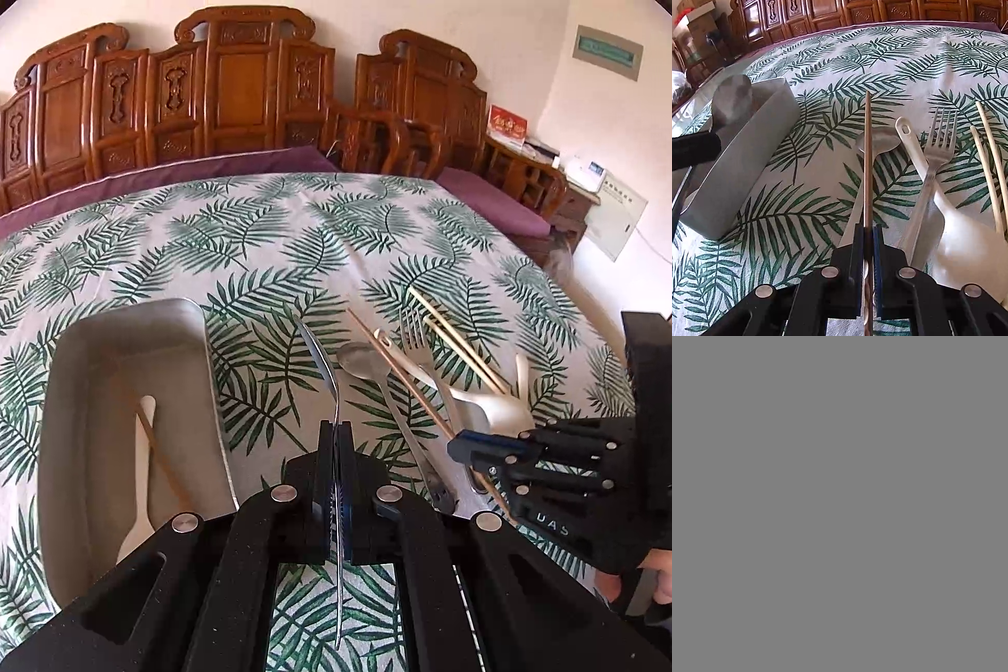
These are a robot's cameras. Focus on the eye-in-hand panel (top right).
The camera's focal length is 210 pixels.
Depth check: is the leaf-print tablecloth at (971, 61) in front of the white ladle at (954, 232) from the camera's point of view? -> Nope.
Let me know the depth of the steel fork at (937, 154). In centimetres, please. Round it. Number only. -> 17
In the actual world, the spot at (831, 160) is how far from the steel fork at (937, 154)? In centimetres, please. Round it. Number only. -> 10
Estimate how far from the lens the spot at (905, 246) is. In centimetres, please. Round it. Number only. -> 13
